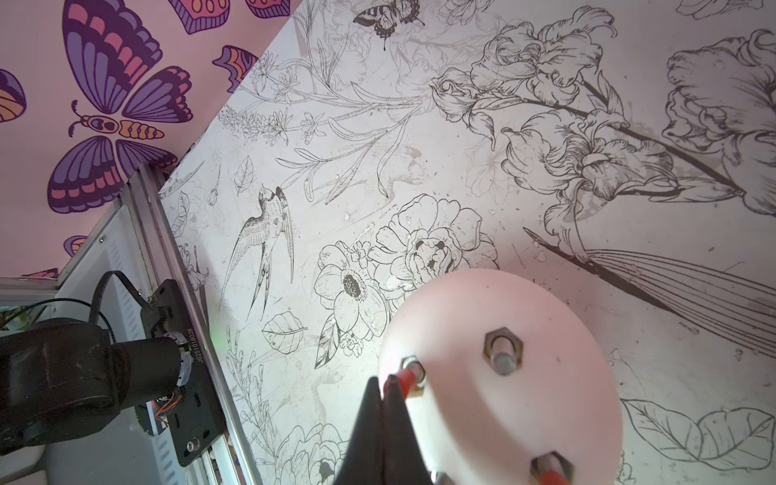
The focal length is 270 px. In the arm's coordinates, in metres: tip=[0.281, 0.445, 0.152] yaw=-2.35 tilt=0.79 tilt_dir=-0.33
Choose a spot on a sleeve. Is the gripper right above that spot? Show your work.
Sleeve: at (407, 376)
Spot straight below the gripper: (404, 377)
Error right in the picture ≈ 0.002 m
Error up in the picture ≈ 0.001 m
Picture right, in the arm's axes = (cos(yaw), sin(yaw)) = (cos(-2.35), sin(-2.35)) = (-0.703, -0.711)
Picture up, in the arm's axes = (-sin(yaw), cos(yaw)) = (0.711, -0.703)
Move = error right * picture right + error up * picture up = 0.002 * (-0.703, -0.711) + 0.001 * (0.711, -0.703) = (-0.001, -0.002) m
Target = tip + move = (0.281, 0.445) + (-0.001, -0.002) = (0.280, 0.443) m
Length of the move = sqrt((-0.001)^2 + (-0.002)^2) = 0.002 m
Lined up (within 0.02 m)? 0.002 < 0.02, so yes
